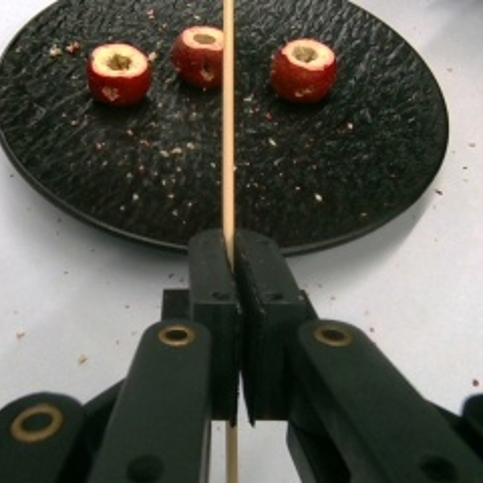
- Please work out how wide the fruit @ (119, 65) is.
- 0.028m
